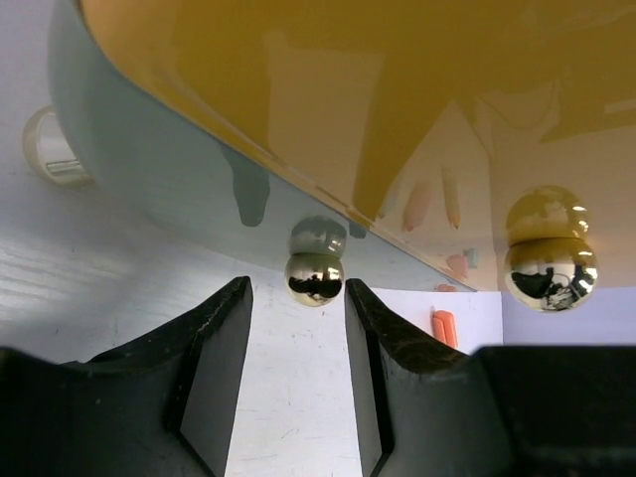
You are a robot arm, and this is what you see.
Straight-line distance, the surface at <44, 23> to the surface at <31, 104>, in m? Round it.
approx 0.03 m

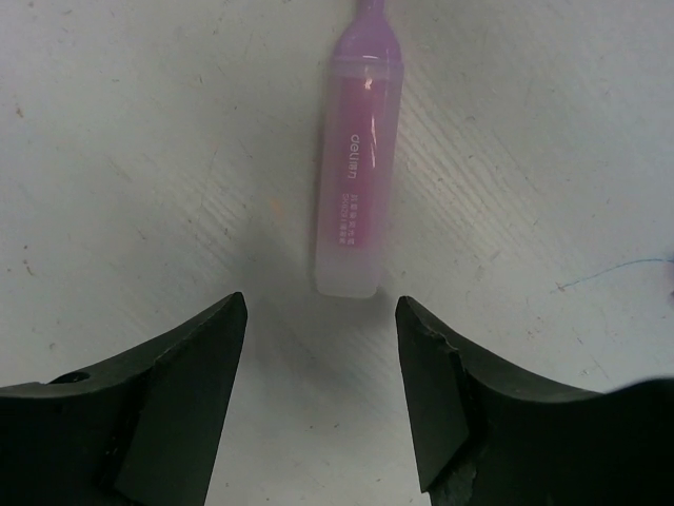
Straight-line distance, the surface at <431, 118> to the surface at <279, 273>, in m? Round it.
approx 0.08 m

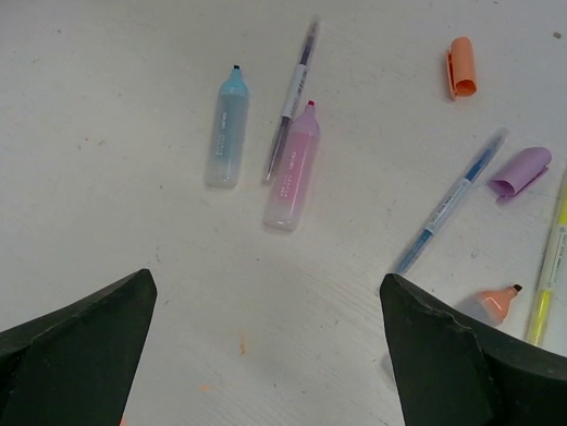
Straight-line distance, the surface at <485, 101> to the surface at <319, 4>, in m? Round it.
approx 0.16 m

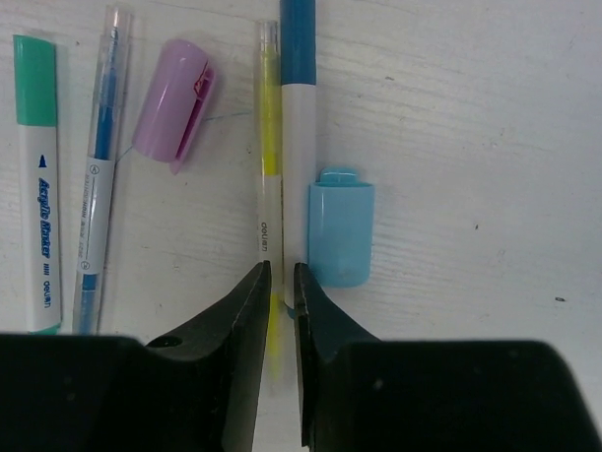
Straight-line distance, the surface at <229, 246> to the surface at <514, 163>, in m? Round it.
approx 0.12 m

